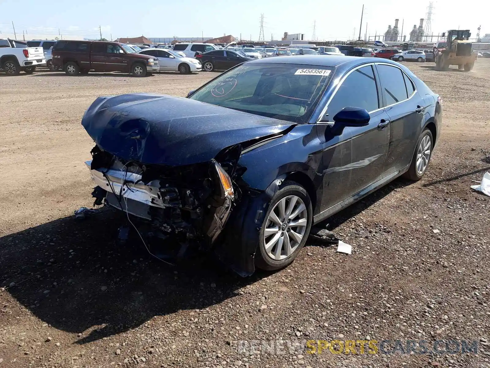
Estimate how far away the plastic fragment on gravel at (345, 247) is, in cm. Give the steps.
Edges: (337, 245), (352, 248)
Physical size ≈ 14.5 cm
Size in the image = sqrt((352 - 337)^2 + (248 - 245)^2) = 15 px
Focal length ≈ 400 px
Depth = focal length * physical size / size in the image = 400 * 14.5 / 15 = 386.7 cm
